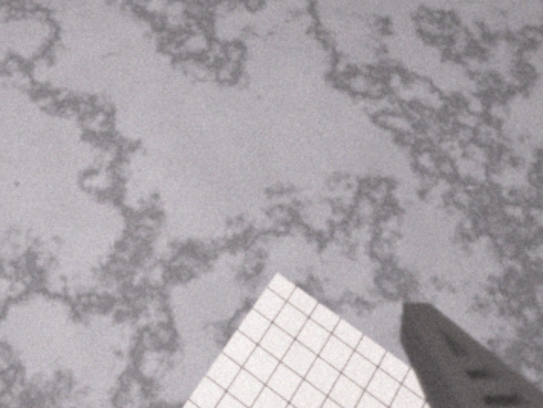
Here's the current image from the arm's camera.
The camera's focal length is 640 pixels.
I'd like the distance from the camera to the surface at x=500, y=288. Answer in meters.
0.580 m

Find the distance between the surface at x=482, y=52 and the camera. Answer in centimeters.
68.9 cm

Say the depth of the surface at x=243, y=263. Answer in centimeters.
54.1 cm

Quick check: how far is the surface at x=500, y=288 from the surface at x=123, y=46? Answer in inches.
16.0 in

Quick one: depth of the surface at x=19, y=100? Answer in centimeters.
55.9 cm

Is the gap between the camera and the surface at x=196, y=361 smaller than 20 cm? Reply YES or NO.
NO

